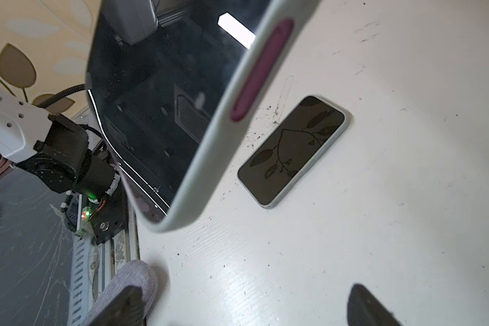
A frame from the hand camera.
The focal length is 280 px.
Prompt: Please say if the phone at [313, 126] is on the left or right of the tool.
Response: For the phone at [313, 126], it's right.

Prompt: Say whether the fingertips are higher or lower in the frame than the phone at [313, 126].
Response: The fingertips are lower in the frame.

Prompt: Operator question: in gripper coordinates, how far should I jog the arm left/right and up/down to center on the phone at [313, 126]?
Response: Move 9.5 centimetres to the right and 5.3 centimetres down.

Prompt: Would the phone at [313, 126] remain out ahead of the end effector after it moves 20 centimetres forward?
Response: yes

